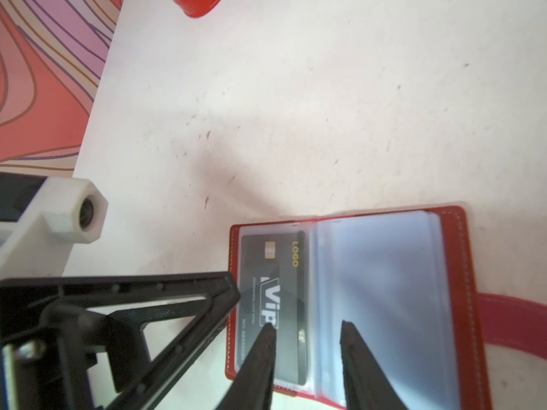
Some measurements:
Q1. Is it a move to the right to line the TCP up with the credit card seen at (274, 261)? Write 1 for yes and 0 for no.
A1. 0

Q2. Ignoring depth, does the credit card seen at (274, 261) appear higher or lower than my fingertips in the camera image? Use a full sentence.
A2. The credit card seen at (274, 261) is higher in the camera image.

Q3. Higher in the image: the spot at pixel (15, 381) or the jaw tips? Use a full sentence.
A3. The jaw tips are higher in the image.

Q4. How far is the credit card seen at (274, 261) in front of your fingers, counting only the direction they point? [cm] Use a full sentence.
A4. The forward offset of the credit card seen at (274, 261) from the gripper's fingertips along the gripper's pointing direction is 6.5 cm.

